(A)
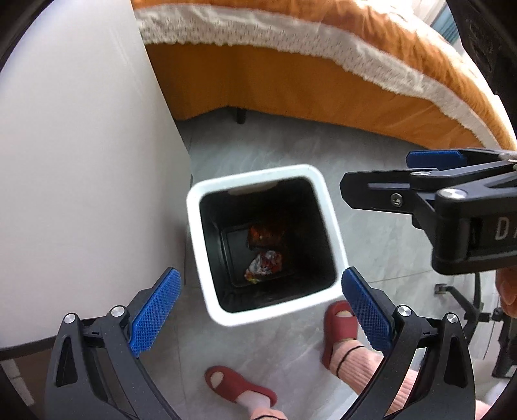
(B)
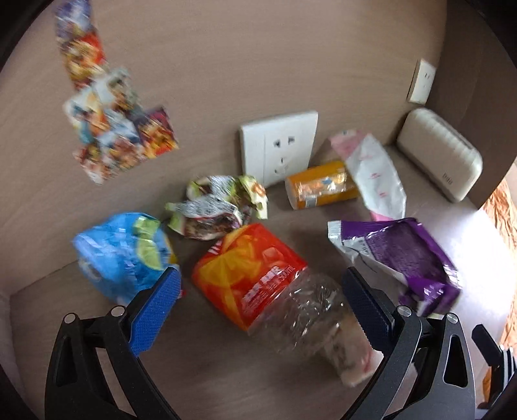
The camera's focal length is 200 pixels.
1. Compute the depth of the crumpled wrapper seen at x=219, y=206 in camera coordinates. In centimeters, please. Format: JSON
{"estimate_cm": 15.4}
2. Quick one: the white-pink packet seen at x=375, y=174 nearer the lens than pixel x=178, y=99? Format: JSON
{"estimate": false}
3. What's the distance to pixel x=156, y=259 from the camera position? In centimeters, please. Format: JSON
{"estimate_cm": 13.4}
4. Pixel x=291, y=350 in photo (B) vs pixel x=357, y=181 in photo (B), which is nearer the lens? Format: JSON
{"estimate": "pixel x=291, y=350 in photo (B)"}
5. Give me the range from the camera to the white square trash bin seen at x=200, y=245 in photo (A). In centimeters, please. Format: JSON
{"estimate_cm": 25.9}
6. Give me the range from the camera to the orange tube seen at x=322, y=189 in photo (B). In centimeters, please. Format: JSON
{"estimate_cm": 19.2}
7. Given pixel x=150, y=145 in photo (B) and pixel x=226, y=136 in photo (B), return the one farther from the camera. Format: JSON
{"estimate": "pixel x=226, y=136 in photo (B)"}
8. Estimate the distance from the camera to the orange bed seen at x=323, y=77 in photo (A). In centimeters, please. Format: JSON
{"estimate_cm": 36.3}
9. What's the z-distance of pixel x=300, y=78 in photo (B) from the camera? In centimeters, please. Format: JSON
{"estimate_cm": 14.7}
